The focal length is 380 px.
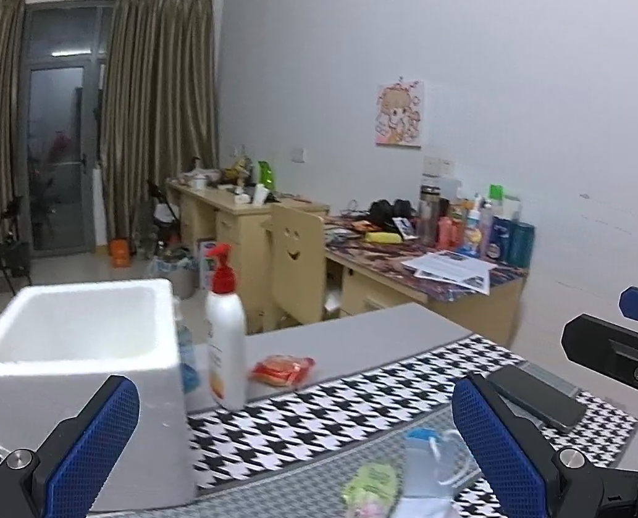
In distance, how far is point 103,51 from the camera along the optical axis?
117.29 inches

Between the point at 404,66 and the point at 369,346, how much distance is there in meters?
1.45

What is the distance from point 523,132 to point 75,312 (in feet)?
4.52

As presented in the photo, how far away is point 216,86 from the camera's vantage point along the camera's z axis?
3640 mm

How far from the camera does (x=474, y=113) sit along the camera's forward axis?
4.332ft

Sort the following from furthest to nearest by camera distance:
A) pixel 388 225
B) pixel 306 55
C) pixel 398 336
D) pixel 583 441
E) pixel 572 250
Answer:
pixel 306 55
pixel 388 225
pixel 572 250
pixel 398 336
pixel 583 441

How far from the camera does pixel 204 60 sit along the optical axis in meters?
3.43

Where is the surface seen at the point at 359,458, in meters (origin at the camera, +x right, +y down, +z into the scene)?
(0.046, 0.214, 0.370)

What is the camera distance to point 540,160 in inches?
44.14

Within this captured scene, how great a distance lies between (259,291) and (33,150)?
2.90 metres

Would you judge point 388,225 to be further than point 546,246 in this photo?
Yes

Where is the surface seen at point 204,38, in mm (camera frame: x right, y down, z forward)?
(-1159, -2313, 3361)

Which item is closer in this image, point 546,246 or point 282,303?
point 546,246

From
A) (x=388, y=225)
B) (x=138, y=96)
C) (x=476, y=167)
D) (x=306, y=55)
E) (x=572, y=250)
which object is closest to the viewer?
(x=572, y=250)

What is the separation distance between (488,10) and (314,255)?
1190 mm

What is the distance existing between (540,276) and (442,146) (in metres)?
0.66

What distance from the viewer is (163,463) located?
0.26 m

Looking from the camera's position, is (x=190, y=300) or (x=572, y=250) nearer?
(x=572, y=250)

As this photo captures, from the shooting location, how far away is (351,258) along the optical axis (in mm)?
1137

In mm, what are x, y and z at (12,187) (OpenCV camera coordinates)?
(-2914, -707, 2719)

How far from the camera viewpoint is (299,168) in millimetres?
2457

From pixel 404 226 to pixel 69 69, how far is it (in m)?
3.60

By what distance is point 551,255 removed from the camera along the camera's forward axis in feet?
3.71
